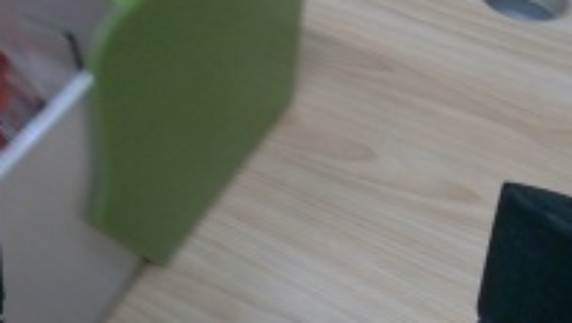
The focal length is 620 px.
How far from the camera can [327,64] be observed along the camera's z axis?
13.83 inches

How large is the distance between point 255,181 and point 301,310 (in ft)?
0.224

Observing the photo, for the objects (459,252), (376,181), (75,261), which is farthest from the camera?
(376,181)

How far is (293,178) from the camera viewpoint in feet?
0.966

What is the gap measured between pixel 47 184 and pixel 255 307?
0.114 m

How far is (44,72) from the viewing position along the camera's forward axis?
0.251 meters

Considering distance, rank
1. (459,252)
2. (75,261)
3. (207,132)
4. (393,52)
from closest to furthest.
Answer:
(75,261) < (207,132) < (459,252) < (393,52)

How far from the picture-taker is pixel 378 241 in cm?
27.5

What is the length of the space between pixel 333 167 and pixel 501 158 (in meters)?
0.079

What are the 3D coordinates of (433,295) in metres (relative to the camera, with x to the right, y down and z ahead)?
(0.057, 0.054, 0.259)

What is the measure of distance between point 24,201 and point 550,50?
12.19 inches

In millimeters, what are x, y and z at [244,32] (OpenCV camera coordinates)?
(-16, -48, 237)

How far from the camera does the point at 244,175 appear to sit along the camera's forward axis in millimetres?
293

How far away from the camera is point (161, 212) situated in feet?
0.752

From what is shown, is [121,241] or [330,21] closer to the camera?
[121,241]

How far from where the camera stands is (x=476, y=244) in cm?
27.7

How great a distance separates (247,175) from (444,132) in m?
0.101

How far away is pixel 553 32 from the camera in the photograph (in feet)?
1.250

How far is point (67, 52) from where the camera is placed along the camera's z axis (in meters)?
0.235

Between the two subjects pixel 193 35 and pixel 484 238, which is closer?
pixel 193 35

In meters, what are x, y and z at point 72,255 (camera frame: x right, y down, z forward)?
(-0.069, 0.030, 0.192)

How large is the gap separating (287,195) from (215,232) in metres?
0.039

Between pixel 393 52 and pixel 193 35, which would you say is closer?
pixel 193 35
